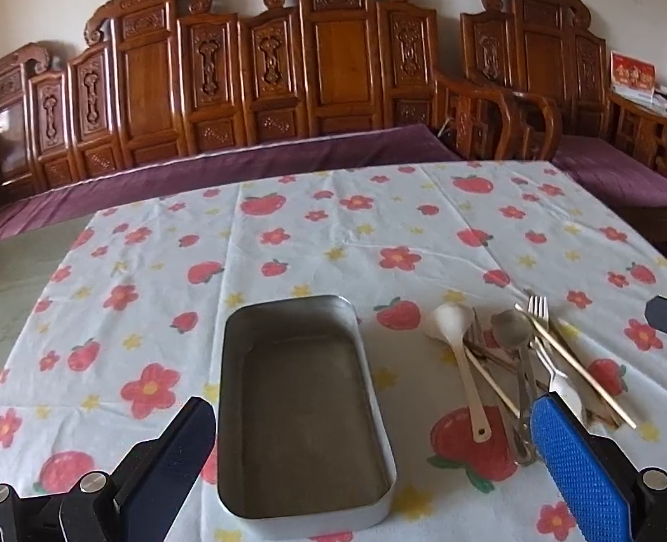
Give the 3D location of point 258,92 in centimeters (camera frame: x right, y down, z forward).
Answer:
(-27.0, -61.7, 124.3)

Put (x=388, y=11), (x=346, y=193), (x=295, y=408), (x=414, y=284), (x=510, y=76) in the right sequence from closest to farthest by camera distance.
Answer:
(x=295, y=408)
(x=414, y=284)
(x=346, y=193)
(x=388, y=11)
(x=510, y=76)

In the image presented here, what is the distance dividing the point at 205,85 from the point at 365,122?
585mm

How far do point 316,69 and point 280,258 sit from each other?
0.979m

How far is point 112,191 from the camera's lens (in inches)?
43.74

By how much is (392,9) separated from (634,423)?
139.0 centimetres

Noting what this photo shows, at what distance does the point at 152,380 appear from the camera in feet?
1.209

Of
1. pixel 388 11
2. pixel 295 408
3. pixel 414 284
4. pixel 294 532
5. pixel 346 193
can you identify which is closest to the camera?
pixel 294 532

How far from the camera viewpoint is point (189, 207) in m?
0.682

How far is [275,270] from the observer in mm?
504

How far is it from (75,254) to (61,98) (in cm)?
105.5

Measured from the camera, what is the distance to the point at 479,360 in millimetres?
362

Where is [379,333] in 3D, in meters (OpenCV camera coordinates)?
(0.047, 0.065, 0.402)

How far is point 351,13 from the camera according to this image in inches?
45.34

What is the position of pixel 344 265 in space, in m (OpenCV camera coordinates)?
(0.015, -0.007, 0.502)

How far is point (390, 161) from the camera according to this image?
105.4 centimetres

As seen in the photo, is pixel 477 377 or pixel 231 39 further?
pixel 231 39

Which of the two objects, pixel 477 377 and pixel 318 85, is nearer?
pixel 477 377

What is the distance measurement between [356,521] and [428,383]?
0.156 meters

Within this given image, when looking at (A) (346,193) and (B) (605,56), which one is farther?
(B) (605,56)

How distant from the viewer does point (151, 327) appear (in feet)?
1.422

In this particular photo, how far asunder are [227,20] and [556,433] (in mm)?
1459

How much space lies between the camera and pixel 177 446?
3.53 inches
